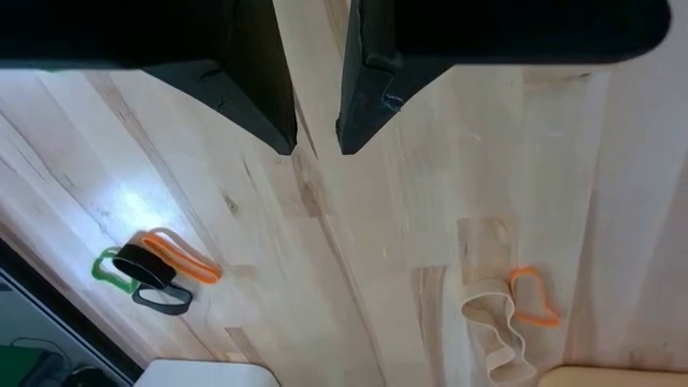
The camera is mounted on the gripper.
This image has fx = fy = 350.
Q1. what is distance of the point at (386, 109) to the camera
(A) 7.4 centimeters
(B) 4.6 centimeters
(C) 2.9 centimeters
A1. A

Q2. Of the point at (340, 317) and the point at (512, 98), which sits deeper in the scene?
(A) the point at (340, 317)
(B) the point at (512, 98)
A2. A

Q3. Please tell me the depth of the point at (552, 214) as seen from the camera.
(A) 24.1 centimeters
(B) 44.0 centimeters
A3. A

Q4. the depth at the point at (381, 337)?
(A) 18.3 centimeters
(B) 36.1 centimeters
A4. B

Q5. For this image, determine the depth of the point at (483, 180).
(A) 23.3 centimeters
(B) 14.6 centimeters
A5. A

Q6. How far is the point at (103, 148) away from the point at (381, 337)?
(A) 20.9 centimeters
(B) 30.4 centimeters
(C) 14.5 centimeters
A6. B

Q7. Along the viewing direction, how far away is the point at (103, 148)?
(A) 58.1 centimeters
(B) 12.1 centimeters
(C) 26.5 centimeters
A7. C

